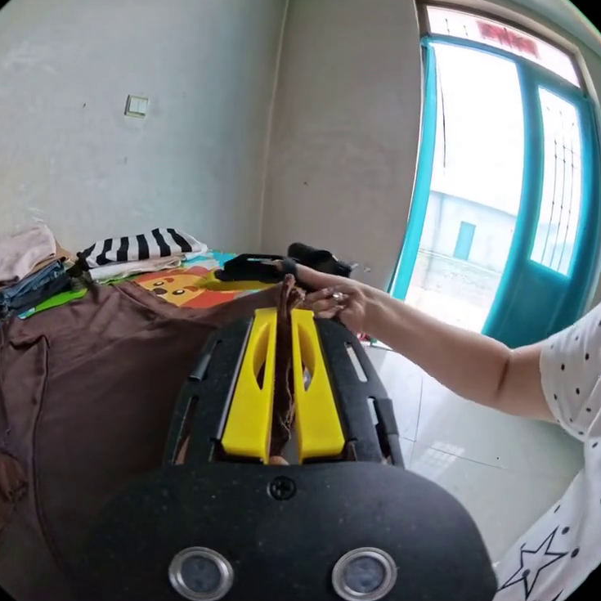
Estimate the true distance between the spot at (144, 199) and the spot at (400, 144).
about 2.13 metres

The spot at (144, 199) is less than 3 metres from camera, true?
yes

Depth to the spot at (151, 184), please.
about 1.23 metres

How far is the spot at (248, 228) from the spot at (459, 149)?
about 2.29 metres

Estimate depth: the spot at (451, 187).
about 1.83 metres

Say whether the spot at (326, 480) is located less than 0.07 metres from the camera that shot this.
yes

